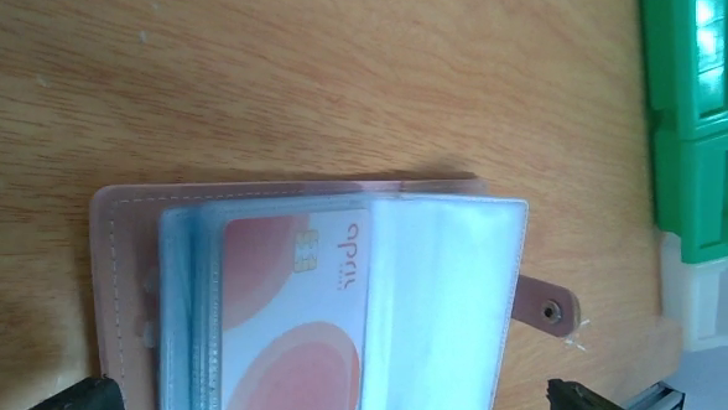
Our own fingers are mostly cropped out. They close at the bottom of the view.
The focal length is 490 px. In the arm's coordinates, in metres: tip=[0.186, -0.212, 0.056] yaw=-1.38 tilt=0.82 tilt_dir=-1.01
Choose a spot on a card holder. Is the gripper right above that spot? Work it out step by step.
Card holder: pixel (327, 320)
Where the gripper would land: (233, 352)
Offset right in the image ≈ 0.033 m
Offset up in the image ≈ 0.000 m
Image right, in the arm's axes = (cos(yaw), sin(yaw)) = (cos(-1.38), sin(-1.38)) = (0.190, -0.982)
Image up, in the arm's axes = (-sin(yaw), cos(yaw)) = (0.982, 0.190)
Move = offset right × image right + offset up × image up = 0.033 × (0.190, -0.982) + 0.000 × (0.982, 0.190) = (0.006, -0.032) m
New position = tip + move = (0.186, -0.212) + (0.006, -0.032) = (0.192, -0.244) m
Length of the move = √(0.006² + (-0.032)²) = 0.033 m
Lined up (within 0.02 m)? 0.033 ≥ 0.02, so no
